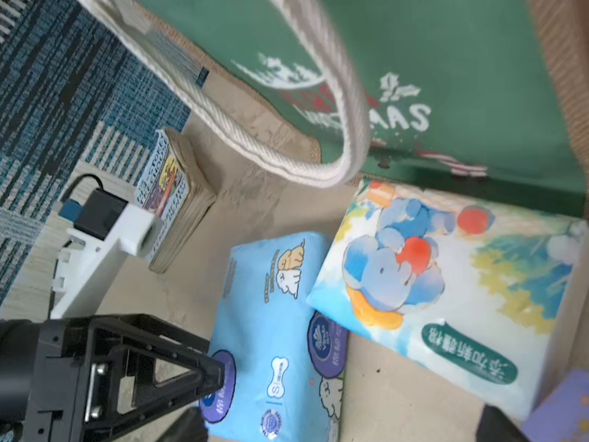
- Is the light blue pack at (280,347)'s pixel column index in the image higher than the white elephant pack at (454,277)'s?
- No
- If grasping right here misses the white elephant pack at (454,277), was the gripper too far to the left or right in the camera view?
- Left
- Where would you grab the canvas bag at (472,33), its right or left side, to pull it out toward the nearest side edge of the image?
- Right
- To centre the canvas bag at (472,33) in a zoomed-in view, which direction should the view window pan, left or right?
- Right
